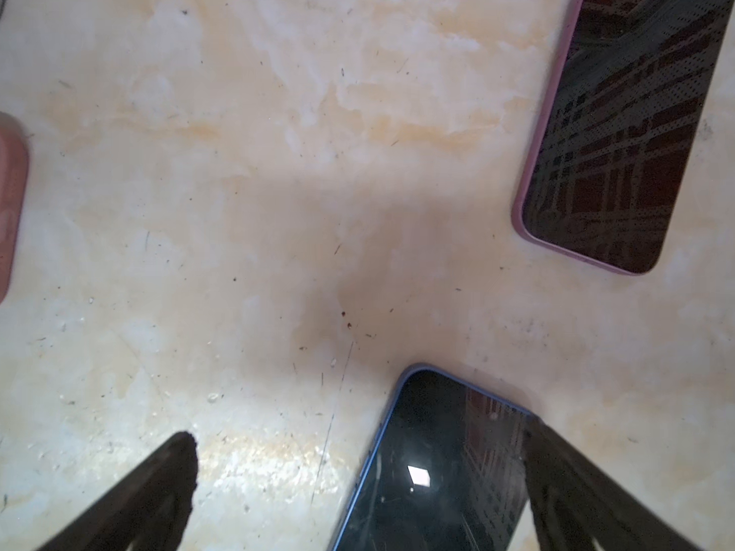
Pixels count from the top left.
Can you see a blue-rimmed phone? True or false?
=> True.
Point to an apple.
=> The camera can't see the apple from here.
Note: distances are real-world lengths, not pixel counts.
Compute the norm of the vector from the point at (x=267, y=317) to the point at (x=389, y=354). Roughly is fine.
=> The distance separating the point at (x=267, y=317) and the point at (x=389, y=354) is roughly 6 cm.
What's the range from the camera to the point at (x=346, y=116)? Roughly is fine.
=> The point at (x=346, y=116) lies at roughly 15 cm from the camera.
